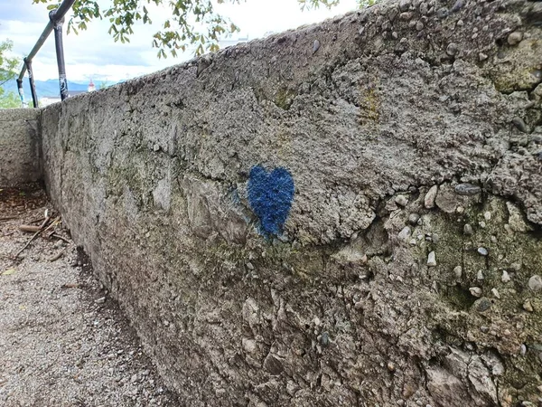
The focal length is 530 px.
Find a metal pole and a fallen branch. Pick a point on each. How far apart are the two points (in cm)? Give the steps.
Metal pole: at (60, 53), depth ~ 269.8 cm
Fallen branch: at (35, 234), depth ~ 260.3 cm
Offset across the image ~ 92.4 cm
Depth offset = 269.8 - 260.3 = 9.5 cm
Total distance = sqrt(offset across the image**2 + depth offset**2) = sqrt(92.4**2 + 9.5**2) = 92.9 cm
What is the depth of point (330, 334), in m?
1.224
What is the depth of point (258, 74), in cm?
130.2
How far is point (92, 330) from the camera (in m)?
1.910
